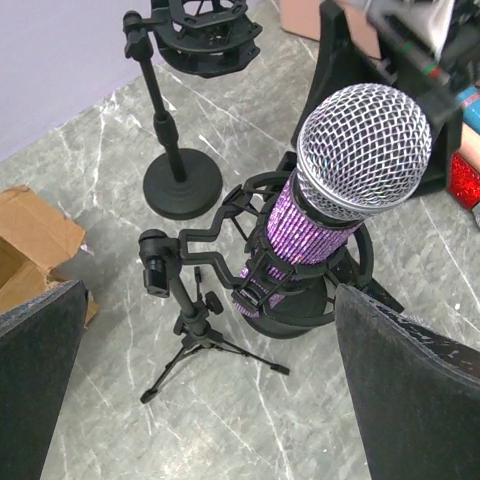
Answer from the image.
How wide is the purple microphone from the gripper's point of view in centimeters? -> 4.4cm
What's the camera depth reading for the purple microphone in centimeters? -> 15.6cm
